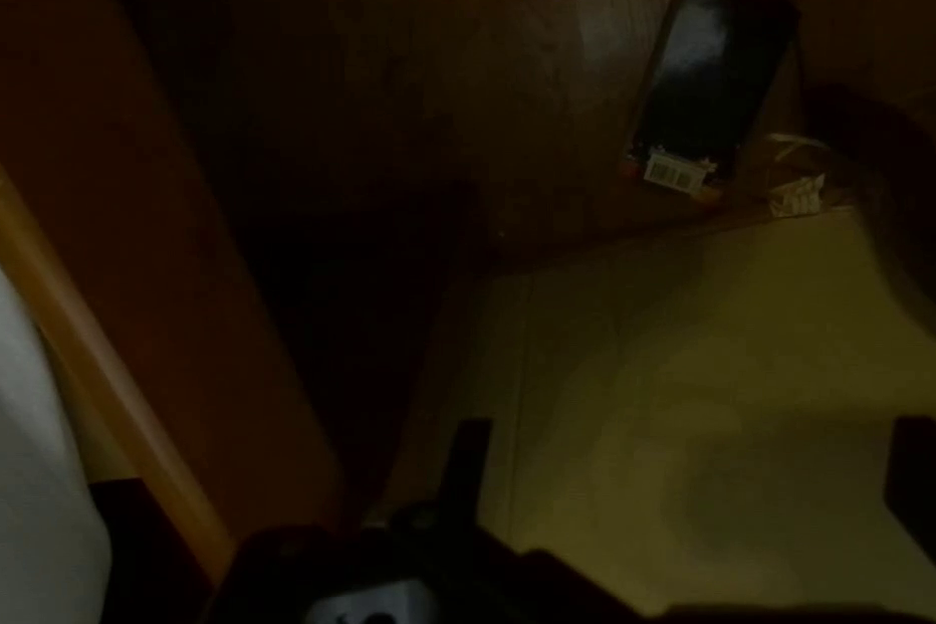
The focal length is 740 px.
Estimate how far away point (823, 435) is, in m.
0.486
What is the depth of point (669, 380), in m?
0.575
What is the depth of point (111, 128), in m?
0.247
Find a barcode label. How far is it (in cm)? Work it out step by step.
Position in the image: (671, 173)
Endpoints: (647, 164), (702, 183)
Apparent span = √((702 - 647)² + (183 - 164)²) = 58 px
Real span ≈ 6.0 cm
Distance from the camera = focal length × real span / apparent span = 740 × 6.0 / 58 = 76.6 cm
